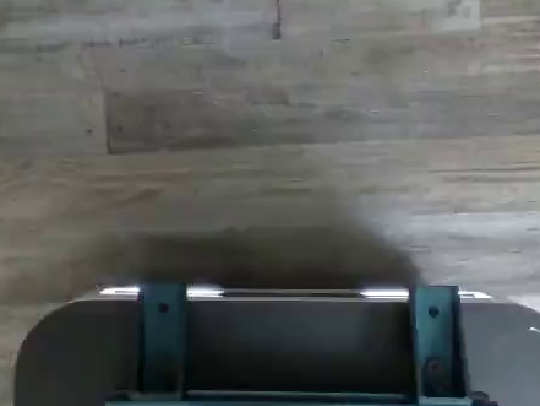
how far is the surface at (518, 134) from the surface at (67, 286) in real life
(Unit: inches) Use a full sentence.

The surface at (67, 286) and the surface at (518, 134) are 24.9 inches apart.

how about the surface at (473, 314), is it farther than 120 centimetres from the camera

Nope.

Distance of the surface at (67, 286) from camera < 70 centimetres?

Nope.

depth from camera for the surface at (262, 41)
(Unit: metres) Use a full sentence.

Seen from the camera, the surface at (262, 41) lies at a depth of 0.983 metres.

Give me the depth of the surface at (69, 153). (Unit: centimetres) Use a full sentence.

The surface at (69, 153) lies at roughly 98.3 centimetres from the camera.

